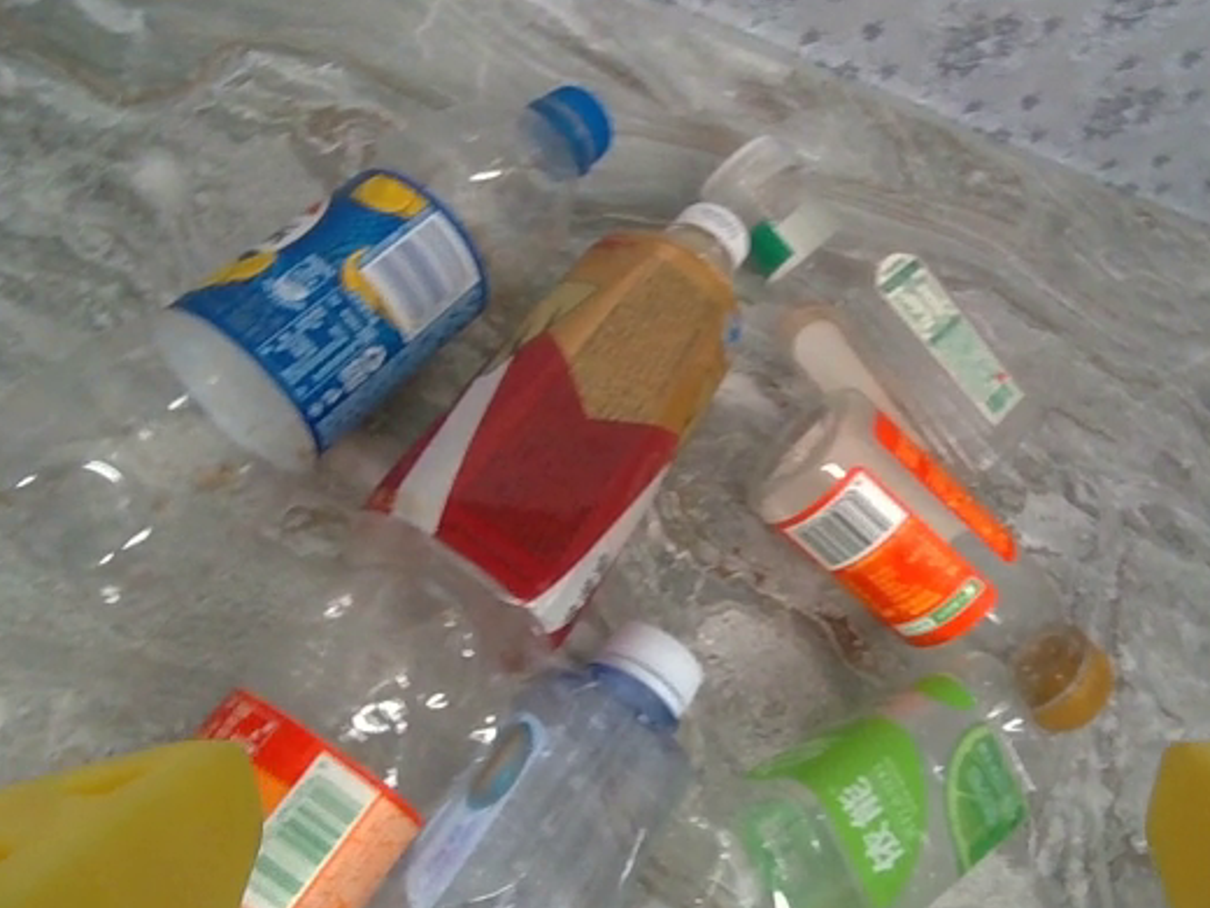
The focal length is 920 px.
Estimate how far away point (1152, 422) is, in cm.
50.2
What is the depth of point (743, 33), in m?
0.488
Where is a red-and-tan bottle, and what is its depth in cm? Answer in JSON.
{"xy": [561, 415], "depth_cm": 25.9}
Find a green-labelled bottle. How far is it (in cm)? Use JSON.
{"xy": [899, 811], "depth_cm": 27.1}
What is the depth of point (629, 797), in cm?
25.2
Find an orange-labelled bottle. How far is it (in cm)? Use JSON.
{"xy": [887, 543], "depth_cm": 31.4}
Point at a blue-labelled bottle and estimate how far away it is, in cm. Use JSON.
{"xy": [329, 310], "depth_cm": 24.5}
